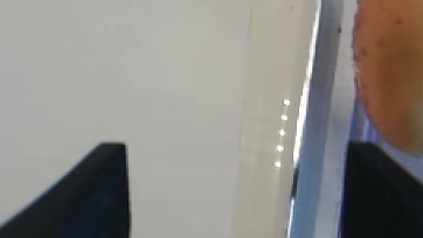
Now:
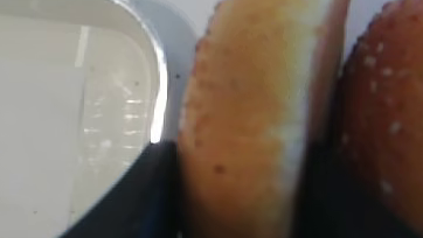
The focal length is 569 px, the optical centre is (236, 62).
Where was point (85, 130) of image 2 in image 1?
[253, 46]
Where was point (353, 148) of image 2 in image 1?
out of view
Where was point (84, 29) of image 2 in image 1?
out of view
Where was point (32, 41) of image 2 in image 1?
out of view
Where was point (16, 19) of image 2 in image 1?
out of view
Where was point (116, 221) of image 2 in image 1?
on the gripper
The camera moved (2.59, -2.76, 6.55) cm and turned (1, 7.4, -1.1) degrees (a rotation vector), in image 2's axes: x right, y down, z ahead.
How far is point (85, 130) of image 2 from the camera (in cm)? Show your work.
In image 1: (253, 46)
Lens distortion: small
Without the rotation = (253, 46) rotated by (-1, -7.4, 1.1) degrees = (180, 56)
Shift in x = 180 - 85 = 95 px
Pixels from centre = 180 - 236 = -56 px
Depth = (focal length * move right - pixels from centre * move ahead) / shift = (569 * 2.59 - (-56) * 6.55) / 95 = (1473.71 - (-366.8)) / 95 = 1840.51 / 95 = 19.4 cm
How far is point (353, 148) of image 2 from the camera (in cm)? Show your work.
In image 1: out of view, so can't triangulate
Estimated depth ≈ 11.4 cm
